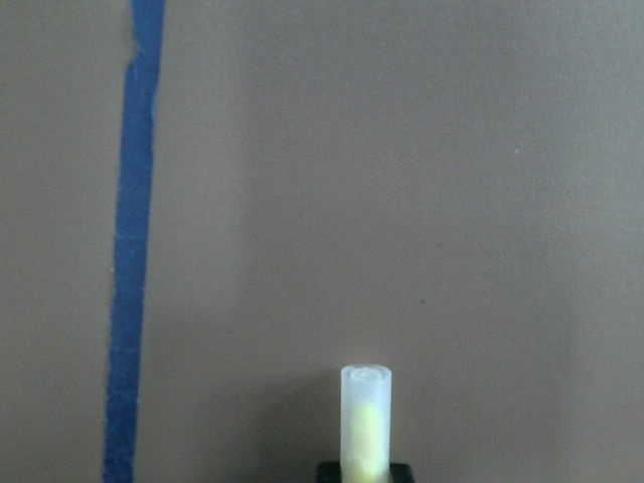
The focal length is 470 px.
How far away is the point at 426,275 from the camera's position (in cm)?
15.2

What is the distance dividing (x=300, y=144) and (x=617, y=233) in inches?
4.27

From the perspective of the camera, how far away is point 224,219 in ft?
0.48

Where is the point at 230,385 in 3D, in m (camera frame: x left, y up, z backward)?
(0.030, -0.048, -0.152)

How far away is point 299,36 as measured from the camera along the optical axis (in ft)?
0.46

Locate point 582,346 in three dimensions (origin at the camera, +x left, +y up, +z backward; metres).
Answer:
(-0.088, -0.036, -0.157)

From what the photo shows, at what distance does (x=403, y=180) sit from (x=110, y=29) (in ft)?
0.33

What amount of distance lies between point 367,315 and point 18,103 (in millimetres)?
125

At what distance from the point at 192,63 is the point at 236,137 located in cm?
2.5

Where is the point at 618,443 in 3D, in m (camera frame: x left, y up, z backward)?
(-0.103, -0.071, -0.162)

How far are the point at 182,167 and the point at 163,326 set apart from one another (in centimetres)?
5.1

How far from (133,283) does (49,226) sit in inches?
1.20

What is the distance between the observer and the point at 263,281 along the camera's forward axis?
0.15m

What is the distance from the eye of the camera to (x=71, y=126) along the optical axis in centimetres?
14.1

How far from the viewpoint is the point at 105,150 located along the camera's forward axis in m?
0.14

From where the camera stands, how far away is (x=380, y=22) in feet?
0.47

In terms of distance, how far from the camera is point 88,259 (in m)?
0.14

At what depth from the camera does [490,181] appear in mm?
149
